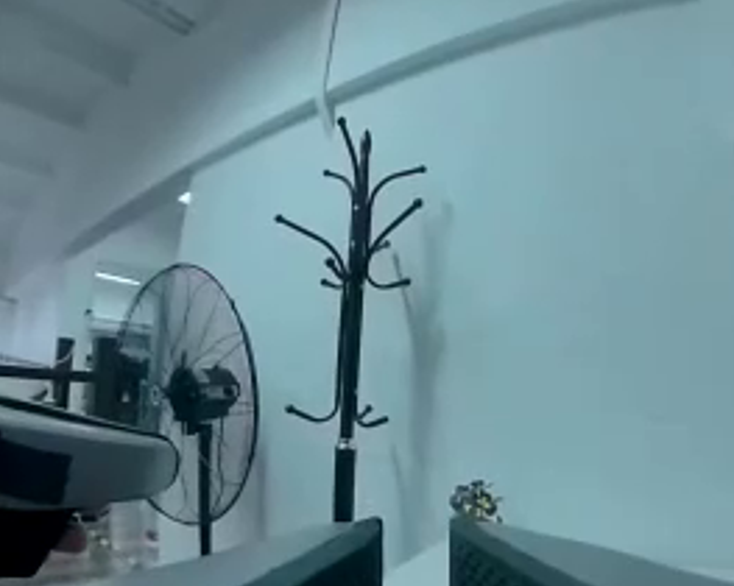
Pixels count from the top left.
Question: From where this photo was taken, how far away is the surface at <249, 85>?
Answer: Somewhere near 194.2 cm.

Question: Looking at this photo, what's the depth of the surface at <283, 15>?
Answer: 192.4 cm.

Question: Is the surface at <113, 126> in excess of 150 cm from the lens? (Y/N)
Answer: Y

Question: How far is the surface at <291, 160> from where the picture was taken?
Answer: Roughly 165.4 cm.

